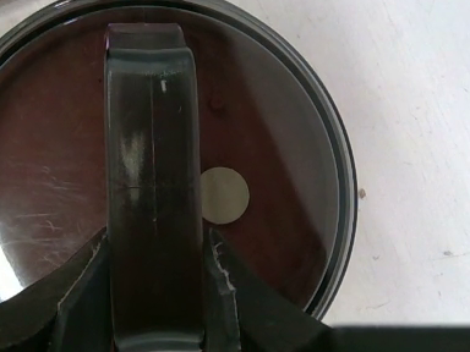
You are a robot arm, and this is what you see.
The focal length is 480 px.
Lining my fingers up with the lid takes a sideways move of 4.6 cm to the left.
The axial distance from the jaws to the lid is 1.1 cm.
